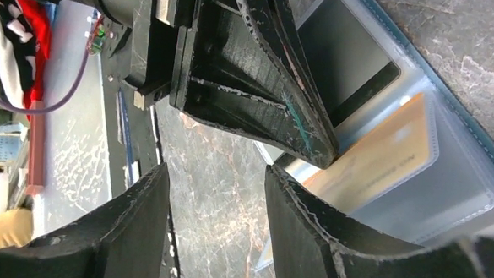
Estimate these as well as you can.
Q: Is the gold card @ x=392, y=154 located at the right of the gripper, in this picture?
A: Yep
